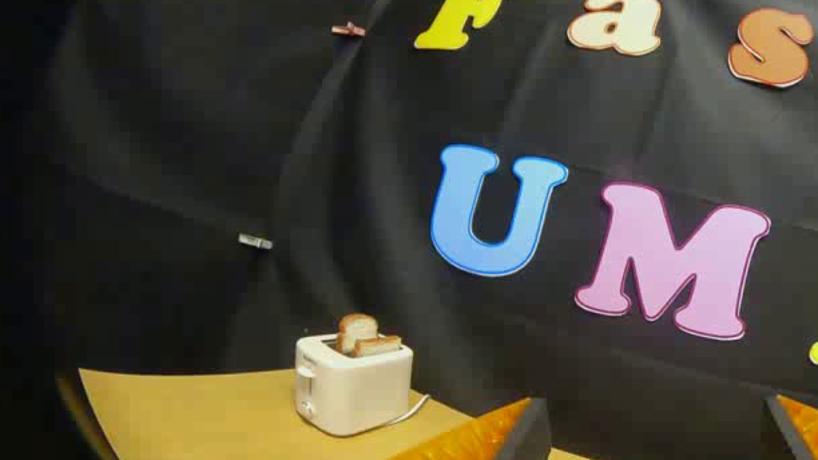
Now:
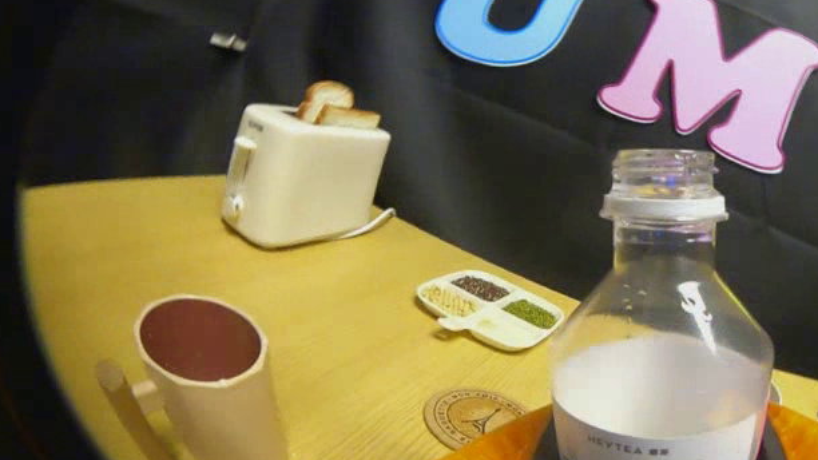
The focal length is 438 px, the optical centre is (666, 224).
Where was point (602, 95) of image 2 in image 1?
[578, 296]
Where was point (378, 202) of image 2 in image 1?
[416, 391]
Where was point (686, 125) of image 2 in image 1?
[652, 312]
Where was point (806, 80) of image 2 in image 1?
[755, 250]
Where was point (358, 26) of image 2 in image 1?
[367, 233]
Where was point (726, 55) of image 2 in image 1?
[677, 244]
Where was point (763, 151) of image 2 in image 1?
[724, 323]
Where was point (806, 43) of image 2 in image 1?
[750, 214]
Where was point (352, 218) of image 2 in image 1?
[398, 409]
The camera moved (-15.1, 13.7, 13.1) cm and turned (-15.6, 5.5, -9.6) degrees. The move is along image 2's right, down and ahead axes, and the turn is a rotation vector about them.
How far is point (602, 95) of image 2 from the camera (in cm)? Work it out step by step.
Same point in image 1: (578, 296)
Lens distortion: too large to triangulate
Depth by eye ≈ 70.2 cm
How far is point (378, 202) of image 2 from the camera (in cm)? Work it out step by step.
Same point in image 1: (416, 391)
Lens distortion: too large to triangulate
Depth by eye ≈ 70.7 cm
